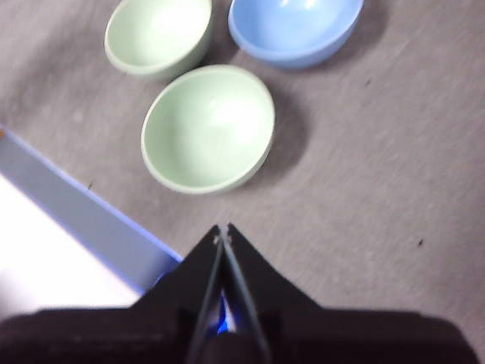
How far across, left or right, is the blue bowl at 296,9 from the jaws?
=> 8.5 cm to the right
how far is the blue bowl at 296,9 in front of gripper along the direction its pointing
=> 36.1 cm
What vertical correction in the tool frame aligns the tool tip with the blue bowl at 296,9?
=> 7.7 cm up
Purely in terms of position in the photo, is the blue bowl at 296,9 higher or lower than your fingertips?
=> higher
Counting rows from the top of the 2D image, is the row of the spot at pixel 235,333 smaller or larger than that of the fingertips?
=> larger
